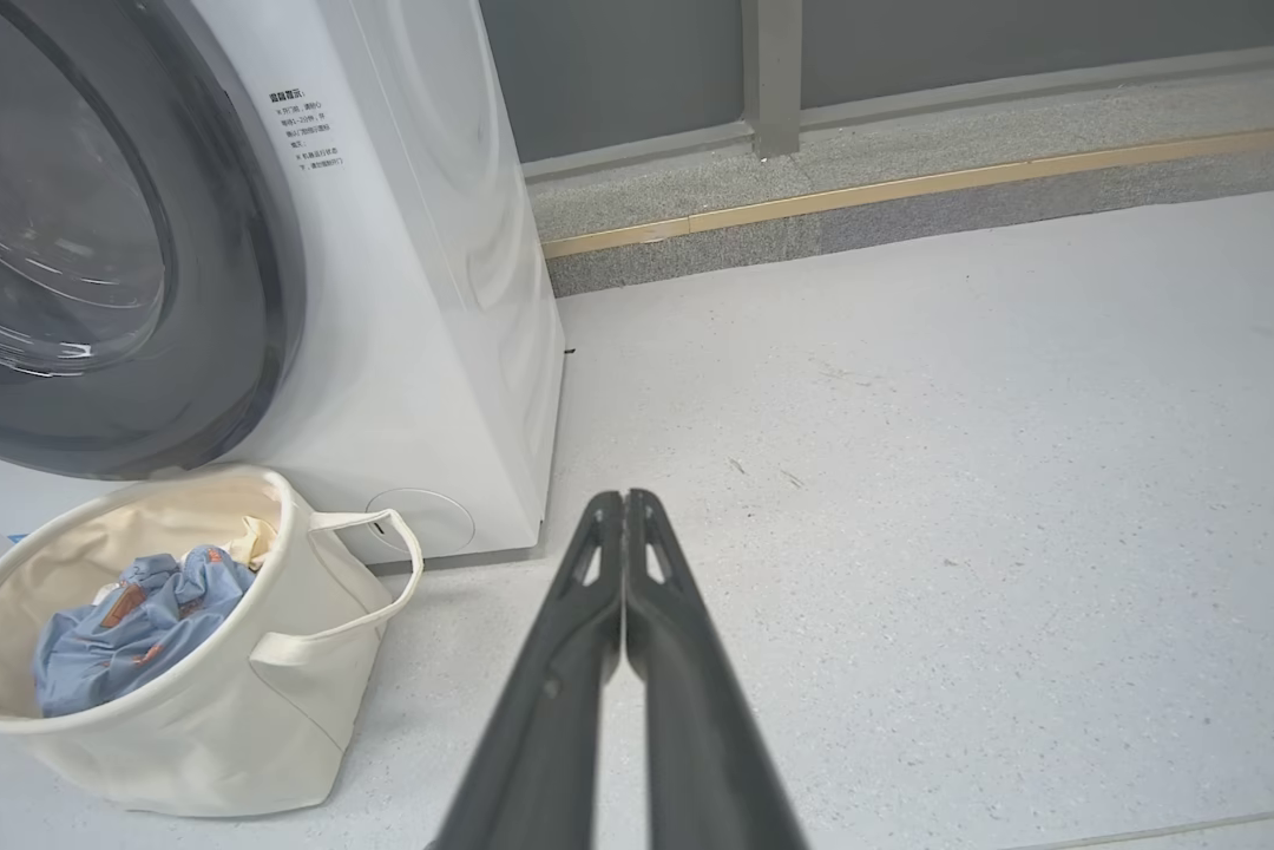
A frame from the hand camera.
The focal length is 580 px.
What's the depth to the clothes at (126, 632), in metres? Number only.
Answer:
0.428
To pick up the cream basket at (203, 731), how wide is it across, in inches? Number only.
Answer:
13.7
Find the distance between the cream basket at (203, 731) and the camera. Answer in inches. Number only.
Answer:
15.5
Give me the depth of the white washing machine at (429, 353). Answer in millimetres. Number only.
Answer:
477
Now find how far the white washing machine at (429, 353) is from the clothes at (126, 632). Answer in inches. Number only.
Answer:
12.1
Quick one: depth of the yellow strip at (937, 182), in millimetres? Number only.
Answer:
1019
